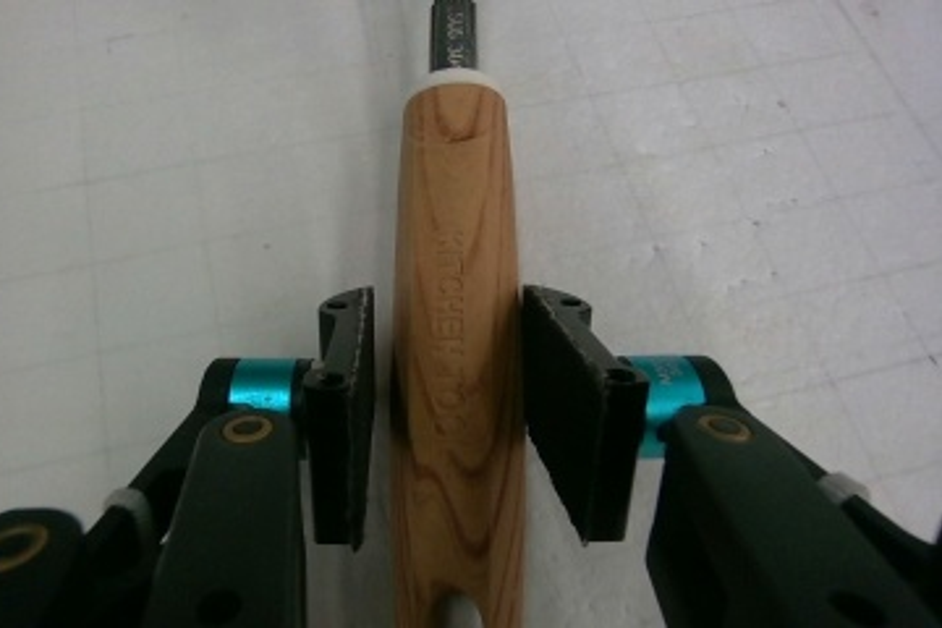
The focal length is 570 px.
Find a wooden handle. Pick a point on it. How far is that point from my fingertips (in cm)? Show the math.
Where the fingertips would meet: at (434, 346), depth ≈ 11.2 cm
Wooden handle: at (456, 456), depth ≈ 8.0 cm
Forward = object depth - fingertip depth = 8.0 - 11.2 = -3.2 cm
Right of the fingertips ≈ 0.1 cm
Down from the fingertips ≈ 1.3 cm
Total distance = sqrt(forward^2 + right^2 + down^2) = sqrt((-3.2)^2 + 0.1^2 + 1.3^2) = 3.5 cm
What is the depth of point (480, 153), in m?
0.095
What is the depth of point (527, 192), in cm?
12.8
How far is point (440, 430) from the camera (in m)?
0.081
